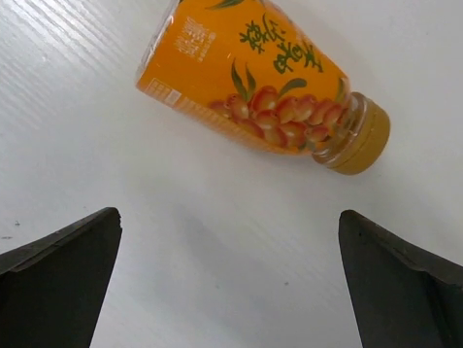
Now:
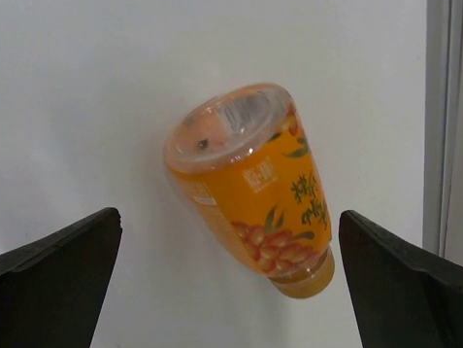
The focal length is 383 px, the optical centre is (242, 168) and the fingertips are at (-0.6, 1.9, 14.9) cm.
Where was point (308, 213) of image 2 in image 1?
[281, 59]
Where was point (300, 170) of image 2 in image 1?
[244, 18]
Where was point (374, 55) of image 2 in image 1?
out of view
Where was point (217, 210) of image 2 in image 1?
[188, 100]
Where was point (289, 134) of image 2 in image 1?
out of view
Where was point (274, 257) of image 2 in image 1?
[275, 124]
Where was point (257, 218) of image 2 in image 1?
[225, 87]
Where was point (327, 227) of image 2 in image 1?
[324, 68]
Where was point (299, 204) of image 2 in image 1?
[262, 53]
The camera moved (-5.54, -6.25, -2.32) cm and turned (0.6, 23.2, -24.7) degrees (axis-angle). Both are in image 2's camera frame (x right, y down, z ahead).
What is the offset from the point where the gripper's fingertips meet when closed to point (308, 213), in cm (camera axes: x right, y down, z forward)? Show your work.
Same point in image 1: (281, 59)
Lens distortion: small
Without the rotation = (281, 59) rotated by (-0.6, -23.2, 24.7) degrees = (170, 54)
Disparity in y = 54 − 213 = -159 px
Pixels from centre = 54 − 168 = -114 px
Depth = (focal length × move down − pixels from centre × move ahead) / disparity = (383 × (-6.25) − (-114) × (-2.32)) / (-159) = (-2393.75 − 264.48) / (-159) = -2658.23 / (-159) = 16.7 cm
Right of the camera = (x − centre x) × depth / focal length = (308 − 242) × 16.7 / 383 = 2.9 cm
Down from the camera = (y − centre y) × depth / focal length = (213 − 168) × 16.7 / 383 = 2.0 cm
Offset = (right, down, depth) − fingertips = (2.9, 2.0, 16.7) − (-0.6, 1.9, 14.9) = (3.5, 0.1, 1.8) cm
Between the fingers? maybe
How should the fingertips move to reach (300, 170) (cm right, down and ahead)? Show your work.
Same point in image 1: (244, 18)
Lens distortion: small
Without the rotation = (244, 18) rotated by (-0.6, -23.2, 24.7) degrees = (154, -3)
Disparity in y = -3 − 170 = -173 px
Pixels from centre = -3 − 168 = -171 px
Depth = (focal length × move down − pixels from centre × move ahead) / disparity = (383 × (-6.25) − (-171) × (-2.32)) / (-173) = (-2393.75 − 396.72) / (-173) = -2790.47 / (-173) = 16.1 cm
Right of the camera = (x − centre x) × depth / focal length = (300 − 242) × 16.1 / 383 = 2.4 cm
Down from the camera = (y − centre y) × depth / focal length = (170 − 168) × 16.1 / 383 = 0.1 cm
Offset = (right, down, depth) − fingertips = (2.4, 0.1, 16.1) − (-0.6, 1.9, 14.9) = (3.0, -1.8, 1.2) cm
Between the fingers? no
